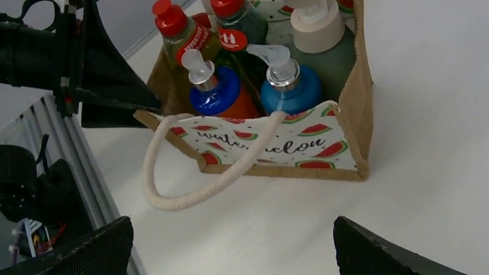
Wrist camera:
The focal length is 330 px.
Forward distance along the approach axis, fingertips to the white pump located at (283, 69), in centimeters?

Around 15.4 cm forward.

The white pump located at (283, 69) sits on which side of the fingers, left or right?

Right.

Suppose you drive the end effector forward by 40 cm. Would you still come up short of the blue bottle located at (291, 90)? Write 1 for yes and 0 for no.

0

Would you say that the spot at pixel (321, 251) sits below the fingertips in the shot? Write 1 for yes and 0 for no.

1.

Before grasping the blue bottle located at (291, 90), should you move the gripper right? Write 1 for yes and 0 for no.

1

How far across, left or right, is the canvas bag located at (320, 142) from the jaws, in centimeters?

Just about 8.4 cm right.

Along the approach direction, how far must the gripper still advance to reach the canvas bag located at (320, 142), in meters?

0.155 m from the fingertips.

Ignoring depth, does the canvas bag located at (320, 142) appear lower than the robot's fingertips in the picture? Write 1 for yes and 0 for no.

0.

